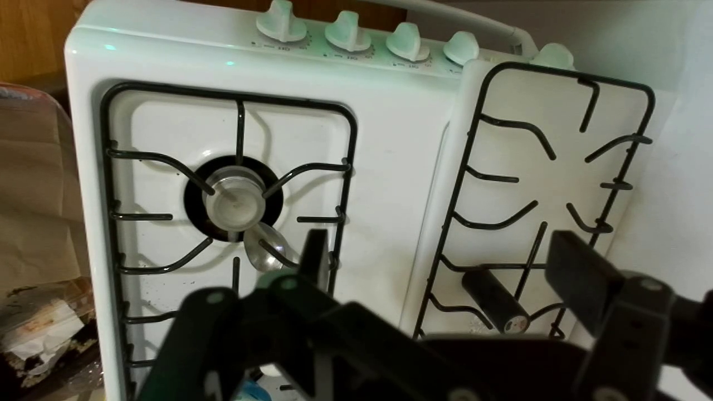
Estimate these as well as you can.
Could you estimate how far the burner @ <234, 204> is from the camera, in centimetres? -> The distance from the camera to the burner @ <234, 204> is 42.1 cm.
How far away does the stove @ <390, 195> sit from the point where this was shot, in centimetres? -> The stove @ <390, 195> sits 46.1 cm from the camera.
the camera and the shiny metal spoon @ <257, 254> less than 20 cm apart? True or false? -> false
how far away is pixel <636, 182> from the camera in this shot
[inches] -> The camera is separated from pixel <636, 182> by 19.6 in.
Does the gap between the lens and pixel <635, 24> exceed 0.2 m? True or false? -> true
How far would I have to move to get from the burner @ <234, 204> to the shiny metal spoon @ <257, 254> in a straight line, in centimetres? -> distance from the burner @ <234, 204> to the shiny metal spoon @ <257, 254> is roughly 6.1 cm
